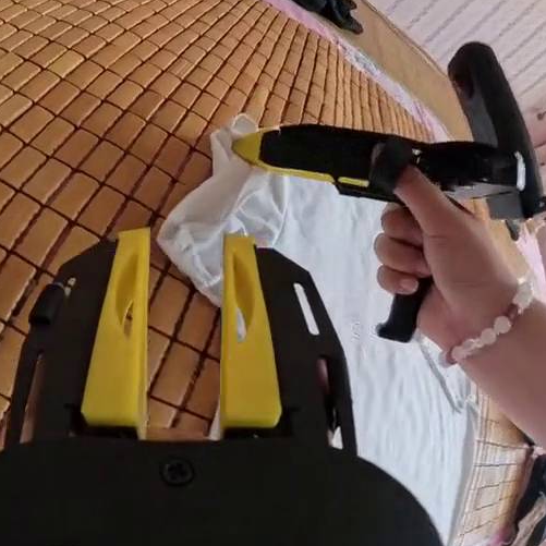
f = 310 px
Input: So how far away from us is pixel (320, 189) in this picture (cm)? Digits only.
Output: 35.3
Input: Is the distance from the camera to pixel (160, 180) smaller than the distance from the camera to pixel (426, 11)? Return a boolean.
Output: true
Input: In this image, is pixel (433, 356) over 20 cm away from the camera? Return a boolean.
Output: true
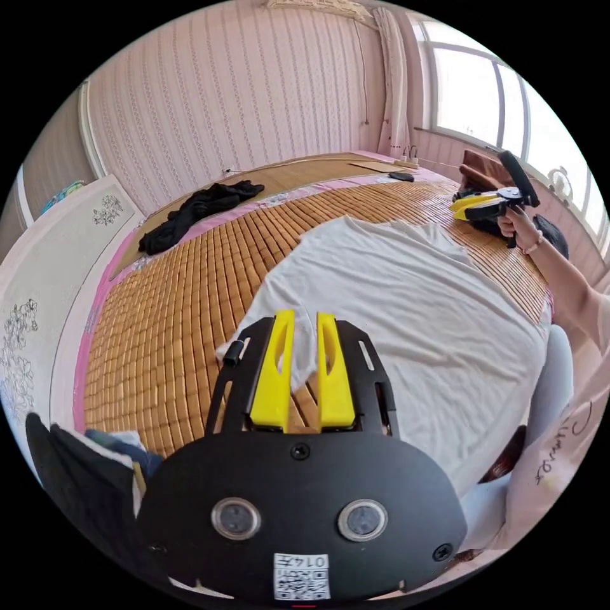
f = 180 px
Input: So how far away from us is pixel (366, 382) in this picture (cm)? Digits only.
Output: 7.4
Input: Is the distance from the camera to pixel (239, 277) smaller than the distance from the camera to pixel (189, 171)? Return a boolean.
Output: true
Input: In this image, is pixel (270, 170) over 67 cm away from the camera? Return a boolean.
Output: true
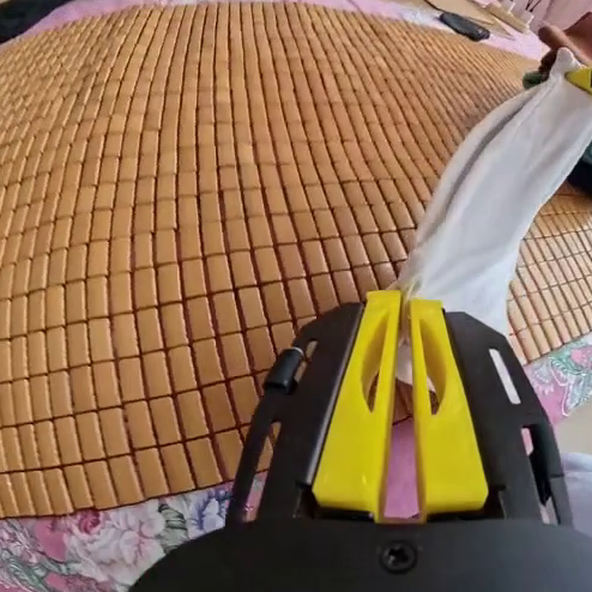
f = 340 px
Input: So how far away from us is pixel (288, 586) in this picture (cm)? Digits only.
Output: 4.5
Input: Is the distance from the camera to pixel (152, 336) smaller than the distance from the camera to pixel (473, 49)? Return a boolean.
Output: true
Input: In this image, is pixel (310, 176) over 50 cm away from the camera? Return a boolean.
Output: false
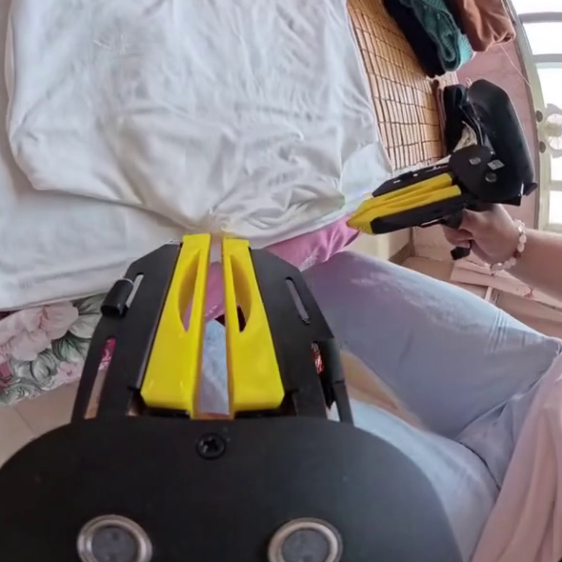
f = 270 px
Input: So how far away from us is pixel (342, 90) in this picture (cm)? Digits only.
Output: 29.8
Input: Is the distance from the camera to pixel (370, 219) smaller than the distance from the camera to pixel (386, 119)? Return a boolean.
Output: true
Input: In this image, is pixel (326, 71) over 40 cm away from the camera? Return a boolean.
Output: false
